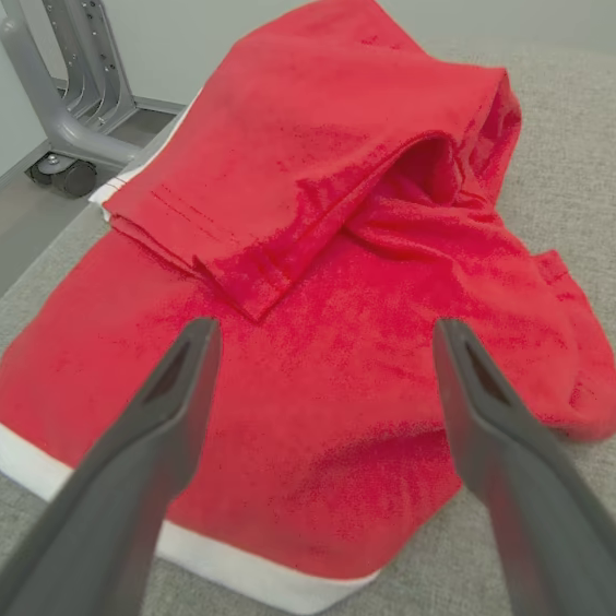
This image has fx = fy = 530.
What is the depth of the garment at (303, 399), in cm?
16.4
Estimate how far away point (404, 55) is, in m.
0.19
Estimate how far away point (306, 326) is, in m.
0.17
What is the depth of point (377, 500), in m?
0.13
